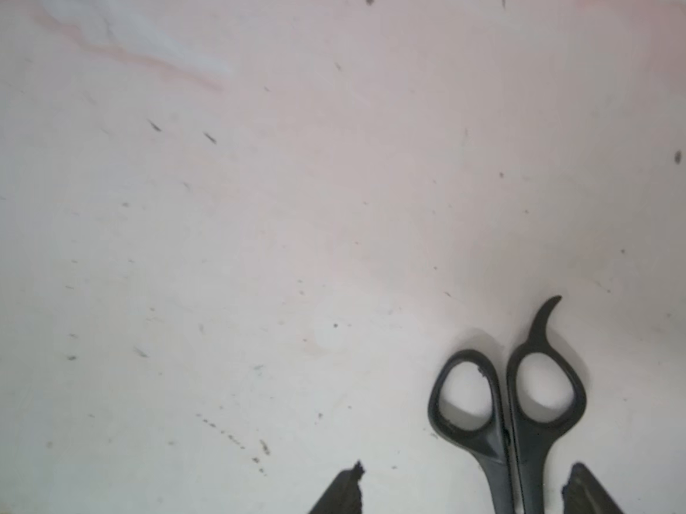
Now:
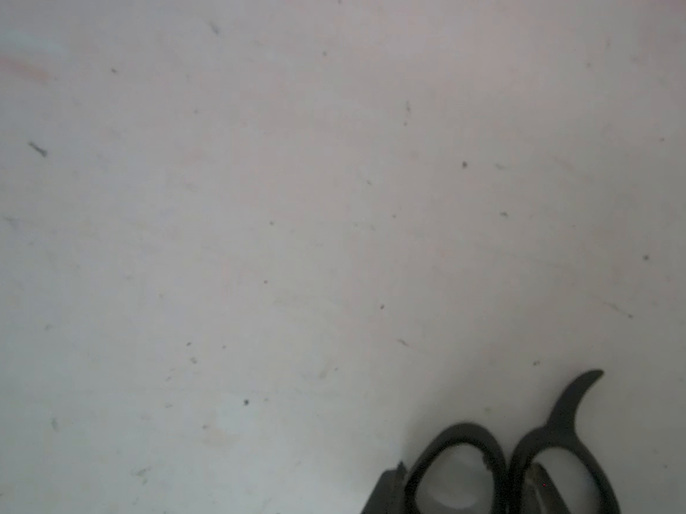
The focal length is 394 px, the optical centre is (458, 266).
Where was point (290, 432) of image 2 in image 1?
[363, 349]
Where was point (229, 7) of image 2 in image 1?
[350, 53]
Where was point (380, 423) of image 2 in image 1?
[426, 349]
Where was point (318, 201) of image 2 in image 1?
[398, 191]
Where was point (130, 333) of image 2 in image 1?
[260, 270]
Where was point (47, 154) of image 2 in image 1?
[216, 142]
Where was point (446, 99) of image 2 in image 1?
[493, 129]
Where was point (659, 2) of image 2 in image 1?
[646, 74]
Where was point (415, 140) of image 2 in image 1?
[469, 155]
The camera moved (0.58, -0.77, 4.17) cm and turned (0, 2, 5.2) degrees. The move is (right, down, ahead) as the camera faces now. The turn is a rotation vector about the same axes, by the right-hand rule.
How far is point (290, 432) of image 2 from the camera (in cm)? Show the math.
In image 1: (363, 349)
Lens distortion: small, but non-square pixels can throw off triangulation
Depth: about 9.9 cm
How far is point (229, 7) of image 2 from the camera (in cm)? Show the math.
In image 1: (350, 53)
Lens distortion: small, but non-square pixels can throw off triangulation
Depth: about 9.3 cm
